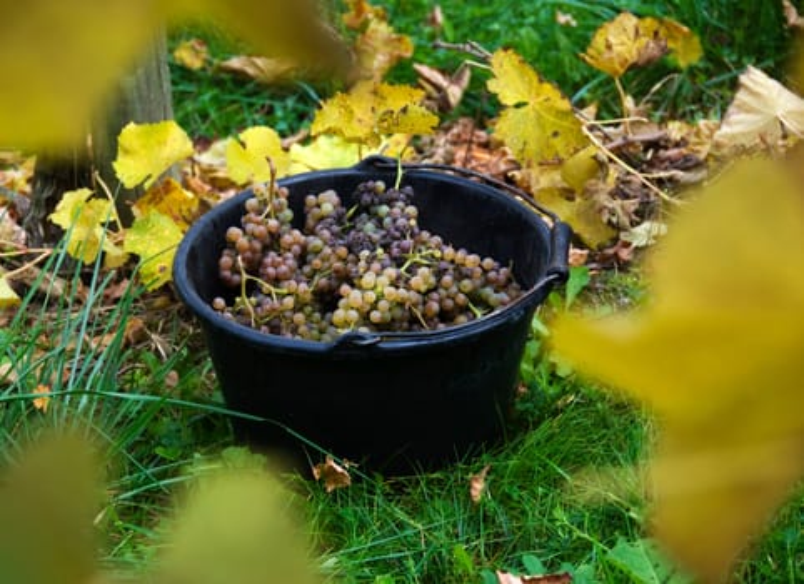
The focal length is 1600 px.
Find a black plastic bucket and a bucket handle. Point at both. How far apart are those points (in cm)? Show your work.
Black plastic bucket: pixel (381, 367), depth ≈ 144.8 cm
Bucket handle: pixel (556, 227), depth ≈ 155.9 cm
Offset in the image plane ≈ 21.5 cm
Depth offset = 155.9 - 144.8 = 11.1 cm
Total distance = √(offset in the image plane² + depth offset²) = √(21.5² + 11.1²) = 24.2 cm
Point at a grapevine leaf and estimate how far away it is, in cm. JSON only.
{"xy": [374, 114], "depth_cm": 171.8}
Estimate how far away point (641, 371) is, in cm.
70.0
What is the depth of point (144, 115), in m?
1.814
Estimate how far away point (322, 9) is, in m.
0.677
